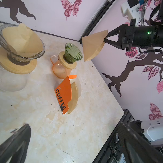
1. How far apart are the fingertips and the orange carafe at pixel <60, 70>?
Measured from the fingertips, the orange carafe at pixel <60, 70> is 38 cm away.
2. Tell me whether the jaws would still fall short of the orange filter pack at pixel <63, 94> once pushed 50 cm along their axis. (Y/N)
N.
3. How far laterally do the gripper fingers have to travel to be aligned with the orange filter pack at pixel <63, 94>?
The side offset from the fingertips to the orange filter pack at pixel <63, 94> works out to 4 cm to the left.
